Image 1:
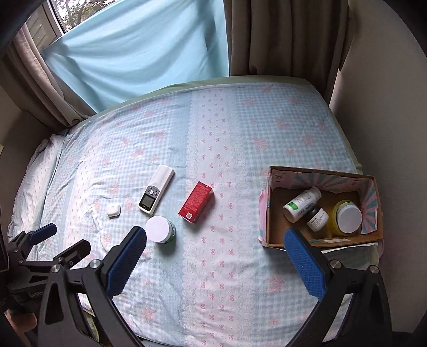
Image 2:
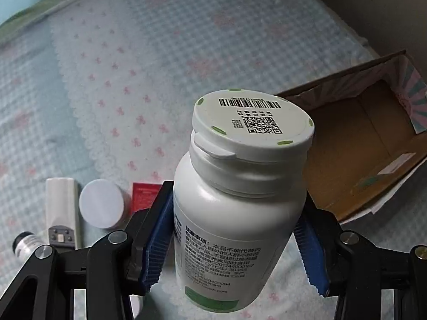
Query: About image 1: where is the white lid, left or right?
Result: right
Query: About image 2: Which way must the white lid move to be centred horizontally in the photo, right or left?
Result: right
